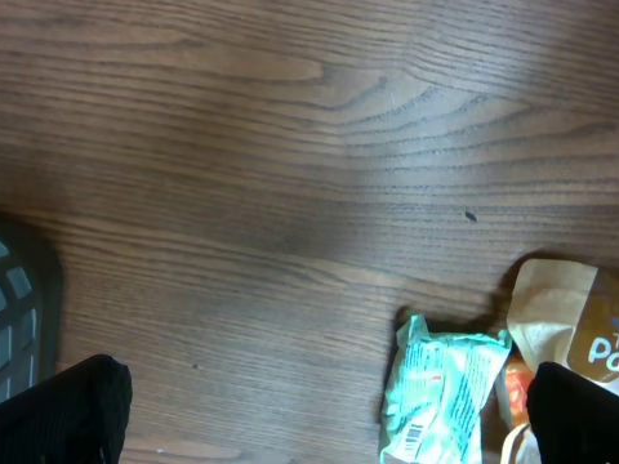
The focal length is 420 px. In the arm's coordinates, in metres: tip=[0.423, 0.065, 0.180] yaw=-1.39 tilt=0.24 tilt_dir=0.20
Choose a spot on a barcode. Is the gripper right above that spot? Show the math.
Barcode: at (414, 436)
Going straight down, the gripper lands at: (325, 225)
Gap right in the image: about 0.062 m
Gap up in the image: about -0.143 m
Image right, in the arm's axes = (cos(yaw), sin(yaw)) = (cos(-1.39), sin(-1.39)) = (0.180, -0.984)
Image up, in the arm's axes = (-sin(yaw), cos(yaw)) = (0.984, 0.180)
Move = gap right * image right + gap up * image up = 0.062 * (0.180, -0.984) + (-0.143) * (0.984, 0.180) = (-0.130, -0.087) m
New position = tip + move = (0.423, 0.065) + (-0.130, -0.087) = (0.293, -0.022) m
Distance to move = sqrt((-0.130)^2 + (-0.087)^2) = 0.156 m
Lined up (within 0.02 m)? 0.156 >= 0.02, so no
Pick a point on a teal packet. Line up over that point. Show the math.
Teal packet: at (448, 365)
Going straight down, the gripper lands at: (325, 225)
Gap right in the image: about 0.079 m
Gap up in the image: about -0.085 m
Image right, in the arm's axes = (cos(yaw), sin(yaw)) = (cos(-1.39), sin(-1.39)) = (0.180, -0.984)
Image up, in the arm's axes = (-sin(yaw), cos(yaw)) = (0.984, 0.180)
Move = gap right * image right + gap up * image up = 0.079 * (0.180, -0.984) + (-0.085) * (0.984, 0.180) = (-0.069, -0.093) m
New position = tip + move = (0.423, 0.065) + (-0.069, -0.093) = (0.354, -0.028) m
Distance to move = sqrt((-0.069)^2 + (-0.093)^2) = 0.116 m
Lined up already (within 0.02 m)? 0.116 >= 0.02, so no
